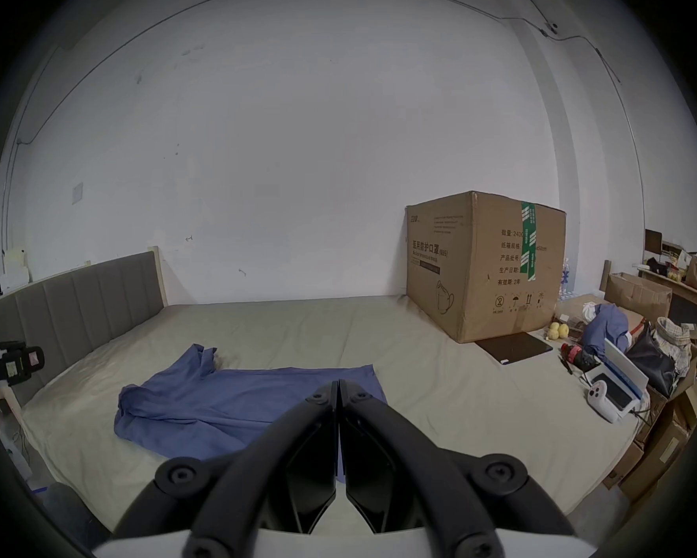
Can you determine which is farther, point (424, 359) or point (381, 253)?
point (381, 253)

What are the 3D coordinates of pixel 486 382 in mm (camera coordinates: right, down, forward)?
(358, 262, 467)

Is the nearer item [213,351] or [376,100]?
[213,351]

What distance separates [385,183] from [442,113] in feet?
1.925

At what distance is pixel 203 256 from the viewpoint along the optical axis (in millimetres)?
1107

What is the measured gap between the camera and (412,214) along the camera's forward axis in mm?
1090

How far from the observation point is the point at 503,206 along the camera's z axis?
58.4 centimetres

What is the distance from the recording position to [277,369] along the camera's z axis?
539mm

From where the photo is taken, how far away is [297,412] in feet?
0.242

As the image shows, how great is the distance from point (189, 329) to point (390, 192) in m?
1.174

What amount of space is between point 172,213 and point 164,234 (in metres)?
0.139

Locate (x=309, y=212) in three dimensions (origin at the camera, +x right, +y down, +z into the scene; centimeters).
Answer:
(-19.9, -34.3, 111.0)

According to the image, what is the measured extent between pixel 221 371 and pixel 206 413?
0.520ft

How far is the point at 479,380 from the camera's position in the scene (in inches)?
18.77

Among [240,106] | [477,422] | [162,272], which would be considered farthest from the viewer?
[162,272]

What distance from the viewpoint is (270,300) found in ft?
3.932

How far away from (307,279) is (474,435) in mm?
1026

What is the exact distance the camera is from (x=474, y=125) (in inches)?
40.07

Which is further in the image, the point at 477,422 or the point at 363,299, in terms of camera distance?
the point at 363,299

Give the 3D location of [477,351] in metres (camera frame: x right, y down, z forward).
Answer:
(0.410, 0.227, 0.610)

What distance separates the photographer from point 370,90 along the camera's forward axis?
0.956 metres

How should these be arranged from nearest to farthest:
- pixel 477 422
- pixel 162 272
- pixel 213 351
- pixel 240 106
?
1. pixel 477 422
2. pixel 213 351
3. pixel 240 106
4. pixel 162 272

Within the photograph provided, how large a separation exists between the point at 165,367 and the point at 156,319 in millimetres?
585
